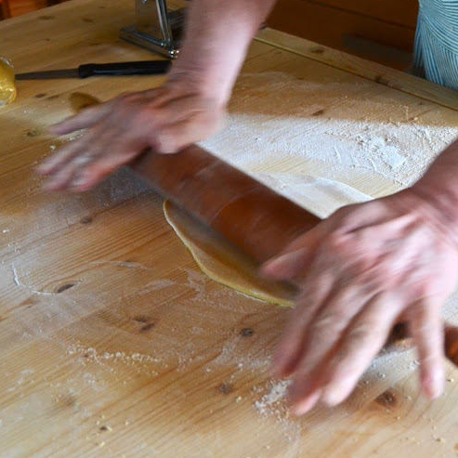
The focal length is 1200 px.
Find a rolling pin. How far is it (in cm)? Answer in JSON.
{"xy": [285, 223], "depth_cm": 94.4}
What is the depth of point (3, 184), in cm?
109.0
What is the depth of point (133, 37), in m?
1.35
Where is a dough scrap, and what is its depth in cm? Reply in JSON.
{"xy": [236, 259], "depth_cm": 98.6}
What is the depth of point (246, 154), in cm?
111.8
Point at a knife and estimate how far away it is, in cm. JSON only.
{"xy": [100, 71], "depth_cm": 127.0}
